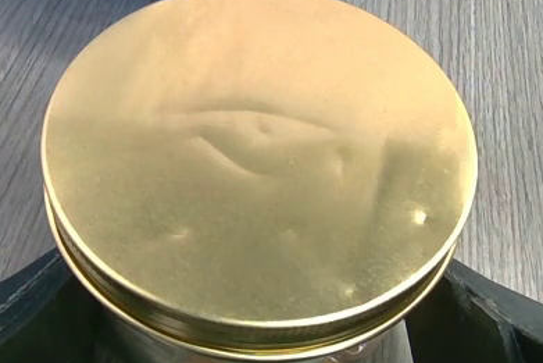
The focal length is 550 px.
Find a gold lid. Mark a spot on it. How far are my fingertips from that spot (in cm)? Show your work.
Where the fingertips would meet: at (255, 249), depth ≈ 14.9 cm
Gold lid: at (259, 155), depth ≈ 9.8 cm
Ahead = object depth − fingertip depth = 9.8 − 14.9 = -5.1 cm
Right of the fingertips ≈ 0.2 cm
Down from the fingertips ≈ -2.3 cm
Total distance = √(ahead² + right² + down²) = √((-5.1)² + 0.2² + (-2.3)²) = 5.6 cm
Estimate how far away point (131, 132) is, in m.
0.098
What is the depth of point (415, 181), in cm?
9.8
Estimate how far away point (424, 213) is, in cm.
9.4
